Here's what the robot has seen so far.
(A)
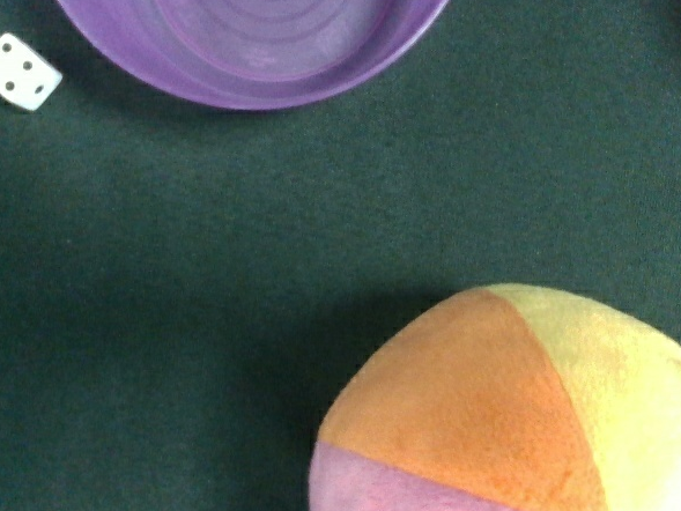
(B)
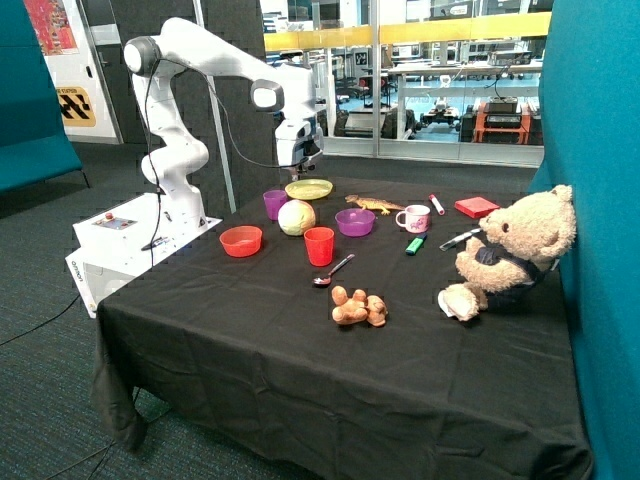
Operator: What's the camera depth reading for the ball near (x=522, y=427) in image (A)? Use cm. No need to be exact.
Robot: 14 centimeters.
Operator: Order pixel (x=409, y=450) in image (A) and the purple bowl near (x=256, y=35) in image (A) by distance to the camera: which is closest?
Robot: Pixel (x=409, y=450) in image (A).
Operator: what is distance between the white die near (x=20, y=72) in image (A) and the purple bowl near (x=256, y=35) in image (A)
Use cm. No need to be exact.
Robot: 7 centimeters.
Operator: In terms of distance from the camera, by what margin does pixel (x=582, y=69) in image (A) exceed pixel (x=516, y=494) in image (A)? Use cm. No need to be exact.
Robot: 10 centimeters.
